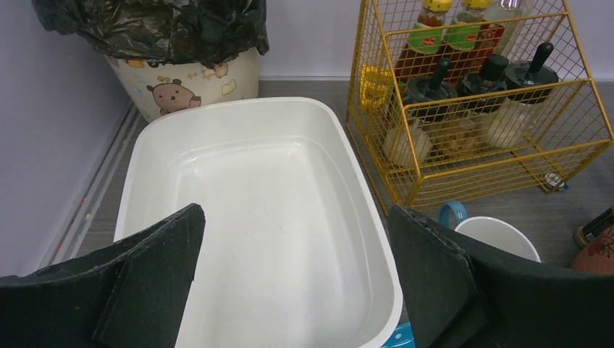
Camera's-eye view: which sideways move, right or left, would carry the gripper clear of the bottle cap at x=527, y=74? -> left
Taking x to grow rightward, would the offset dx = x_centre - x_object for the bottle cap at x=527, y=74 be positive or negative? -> negative
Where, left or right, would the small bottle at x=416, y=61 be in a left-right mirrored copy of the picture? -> left
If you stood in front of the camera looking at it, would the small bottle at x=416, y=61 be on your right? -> no
